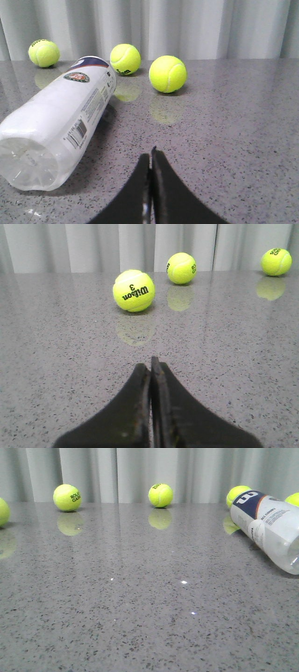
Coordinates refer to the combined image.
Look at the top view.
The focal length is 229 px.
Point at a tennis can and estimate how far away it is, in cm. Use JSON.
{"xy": [60, 121], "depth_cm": 20.0}
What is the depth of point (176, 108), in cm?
36.6
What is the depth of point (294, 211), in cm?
19.2
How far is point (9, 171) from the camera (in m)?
0.197
